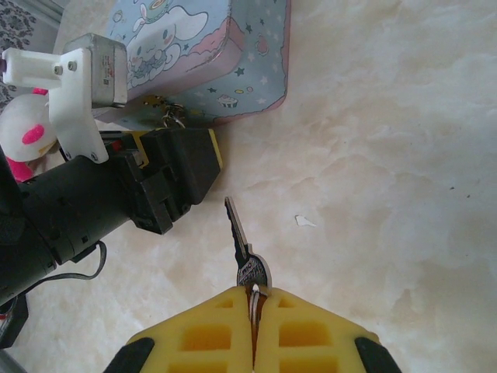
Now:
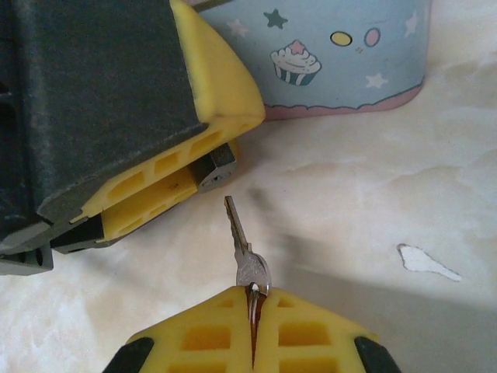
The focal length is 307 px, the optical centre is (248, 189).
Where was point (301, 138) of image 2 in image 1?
[252, 168]
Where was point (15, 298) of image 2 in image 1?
[123, 280]
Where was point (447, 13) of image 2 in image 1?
[309, 92]
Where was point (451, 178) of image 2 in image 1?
[312, 183]
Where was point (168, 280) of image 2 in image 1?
[204, 252]
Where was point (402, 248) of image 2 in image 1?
[296, 217]
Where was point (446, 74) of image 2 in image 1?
[309, 129]
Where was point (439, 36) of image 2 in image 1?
[307, 106]
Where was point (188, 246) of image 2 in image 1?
[210, 233]
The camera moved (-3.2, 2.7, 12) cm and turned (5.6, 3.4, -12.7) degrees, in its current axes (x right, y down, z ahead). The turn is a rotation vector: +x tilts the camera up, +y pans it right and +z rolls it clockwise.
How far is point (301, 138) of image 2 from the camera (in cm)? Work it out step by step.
In image 1: (252, 168)
Lens distortion: small
Corrected for the turn = (252, 168) rotated by (-5.6, -3.4, 12.7) degrees = (235, 197)
Disparity in x = 235 − 301 = -66 px
Pixels from centre = 235 − 248 = -13 px
Depth = (focal length × move right − pixels from centre × move ahead) ÷ disparity = (307 × (-3.2) − (-13) × 12) ÷ (-66) = (-982.4 − (-156)) ÷ (-66) = -826.4 ÷ (-66) = 12.5 cm
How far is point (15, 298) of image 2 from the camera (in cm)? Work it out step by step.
In image 1: (123, 280)
Lens distortion: small
Corrected for the turn = (123, 280) rotated by (-5.6, -3.4, 12.7) degrees = (75, 283)
Disparity in x = 75 − 15 = 60 px
Pixels from centre = 75 − 248 = -173 px
Depth = (focal length × move right − pixels from centre × move ahead) ÷ disparity = (307 × (-3.2) − (-173) × 12) ÷ 60 = (-982.4 − (-2076)) ÷ 60 = 1093.6 ÷ 60 = 18.2 cm
